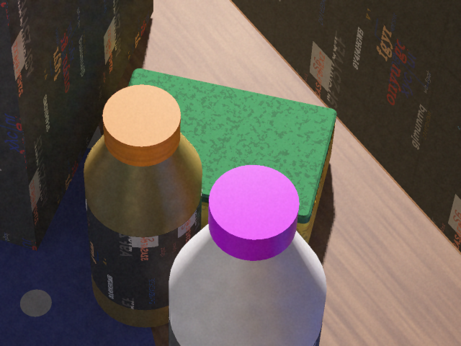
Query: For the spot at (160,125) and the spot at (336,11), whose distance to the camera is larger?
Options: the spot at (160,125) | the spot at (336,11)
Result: the spot at (336,11)
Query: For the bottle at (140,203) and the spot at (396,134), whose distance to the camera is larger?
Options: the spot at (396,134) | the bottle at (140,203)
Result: the spot at (396,134)
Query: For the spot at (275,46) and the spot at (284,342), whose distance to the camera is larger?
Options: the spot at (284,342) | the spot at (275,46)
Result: the spot at (275,46)
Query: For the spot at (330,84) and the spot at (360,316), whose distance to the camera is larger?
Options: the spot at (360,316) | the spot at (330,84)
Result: the spot at (330,84)
